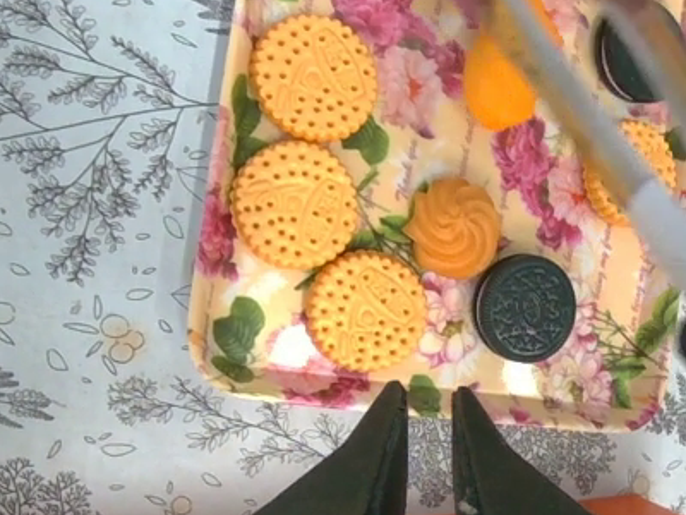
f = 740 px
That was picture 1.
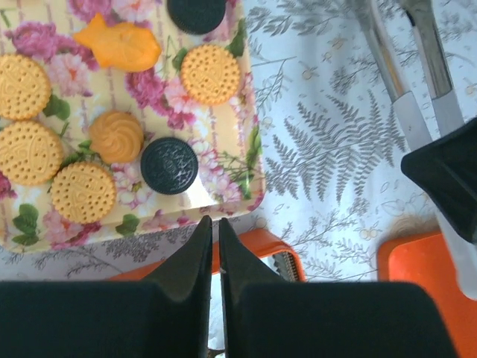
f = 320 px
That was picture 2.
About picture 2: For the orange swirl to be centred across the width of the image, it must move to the right.
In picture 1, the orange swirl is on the right.
